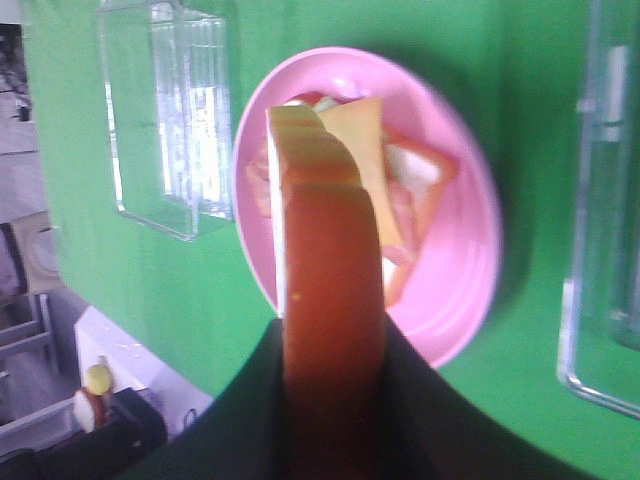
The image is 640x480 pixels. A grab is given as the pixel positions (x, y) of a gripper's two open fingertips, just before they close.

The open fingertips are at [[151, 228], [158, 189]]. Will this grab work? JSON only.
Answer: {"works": true}

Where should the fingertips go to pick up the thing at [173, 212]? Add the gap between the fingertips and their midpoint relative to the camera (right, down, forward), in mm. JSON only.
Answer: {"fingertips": [[154, 233], [163, 187]], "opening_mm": 58, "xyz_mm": [-165, -12, 513]}

